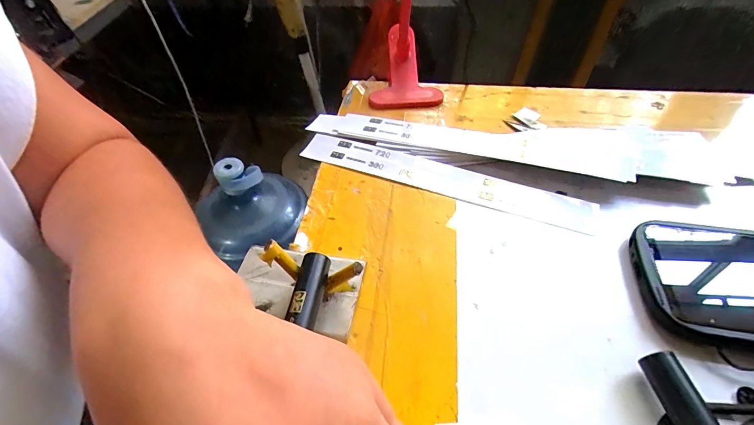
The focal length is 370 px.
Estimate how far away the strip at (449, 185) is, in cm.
29.8
